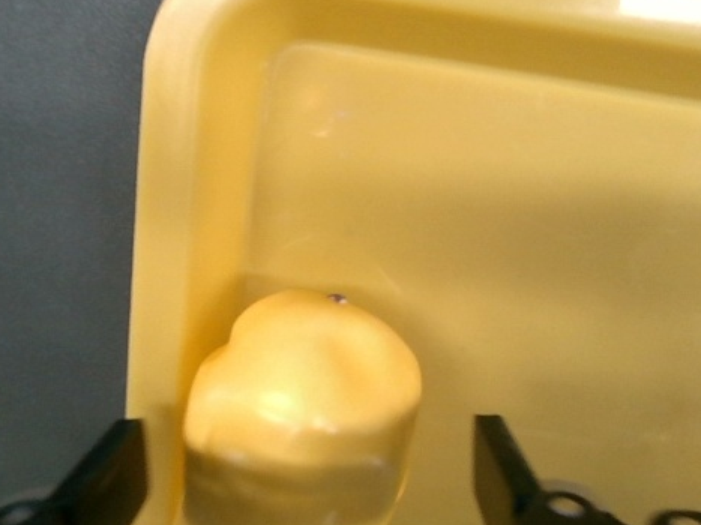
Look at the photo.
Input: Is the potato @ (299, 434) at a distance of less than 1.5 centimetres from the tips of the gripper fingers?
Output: No
